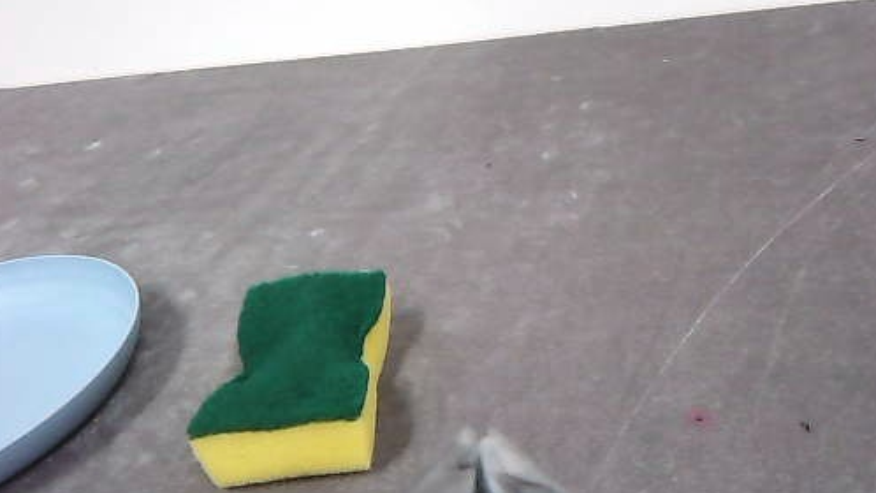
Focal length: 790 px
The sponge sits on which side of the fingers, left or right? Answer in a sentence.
Horizontally, the sponge is offset from the gripper to the left.
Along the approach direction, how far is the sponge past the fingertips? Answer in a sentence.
The approach depth from the fingertips to the sponge is about 5.6 inches.
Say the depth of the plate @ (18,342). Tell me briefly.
The depth of the plate is 16.6 inches.
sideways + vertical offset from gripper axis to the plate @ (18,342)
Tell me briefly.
You'd move 9.6 inches to the left and 3.9 inches down.
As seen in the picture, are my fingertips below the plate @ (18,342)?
Yes.
